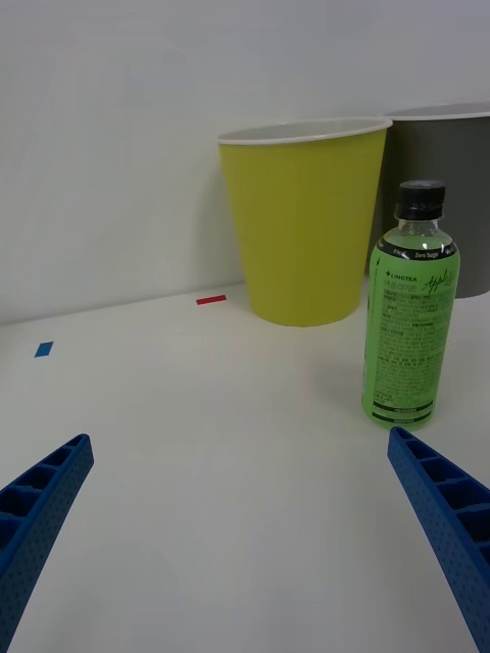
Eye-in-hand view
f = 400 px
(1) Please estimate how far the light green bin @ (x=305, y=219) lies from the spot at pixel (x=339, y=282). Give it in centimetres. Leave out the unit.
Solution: 9.7
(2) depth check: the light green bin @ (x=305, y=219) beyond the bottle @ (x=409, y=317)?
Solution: yes
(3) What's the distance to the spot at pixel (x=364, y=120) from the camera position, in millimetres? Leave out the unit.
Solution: 505
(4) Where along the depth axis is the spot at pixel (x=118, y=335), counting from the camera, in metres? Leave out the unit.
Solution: 0.556
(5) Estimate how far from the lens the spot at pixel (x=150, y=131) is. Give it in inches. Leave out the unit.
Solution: 21.0
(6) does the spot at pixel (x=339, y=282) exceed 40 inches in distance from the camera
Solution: no
